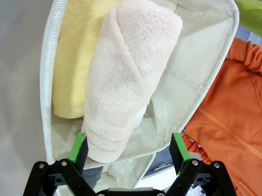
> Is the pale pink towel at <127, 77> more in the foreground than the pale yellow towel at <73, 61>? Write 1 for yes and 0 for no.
1
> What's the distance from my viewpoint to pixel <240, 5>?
I'd estimate 898 millimeters.
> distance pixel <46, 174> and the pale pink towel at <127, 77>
It's about 102 millimeters.
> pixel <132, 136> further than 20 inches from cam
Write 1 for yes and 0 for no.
0
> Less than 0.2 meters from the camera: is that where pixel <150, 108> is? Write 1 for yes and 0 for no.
0
